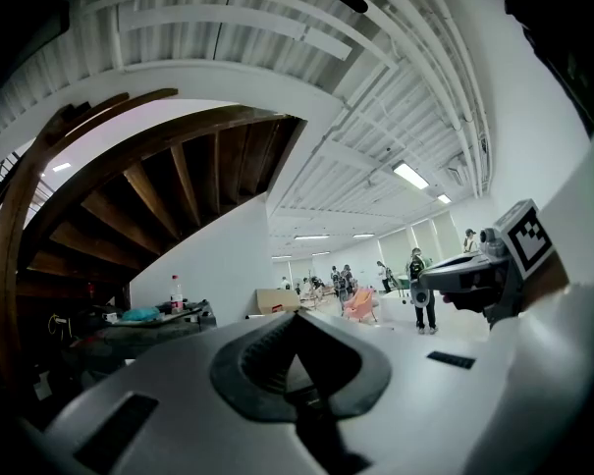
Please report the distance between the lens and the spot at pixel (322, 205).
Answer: 320 cm
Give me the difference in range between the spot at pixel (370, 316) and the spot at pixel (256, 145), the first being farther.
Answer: 222 cm
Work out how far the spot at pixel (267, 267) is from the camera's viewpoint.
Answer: 193 cm
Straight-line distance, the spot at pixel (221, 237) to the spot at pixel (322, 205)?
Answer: 223 cm
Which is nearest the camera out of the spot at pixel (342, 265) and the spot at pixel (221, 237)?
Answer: the spot at pixel (221, 237)
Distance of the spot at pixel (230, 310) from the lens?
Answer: 153 cm
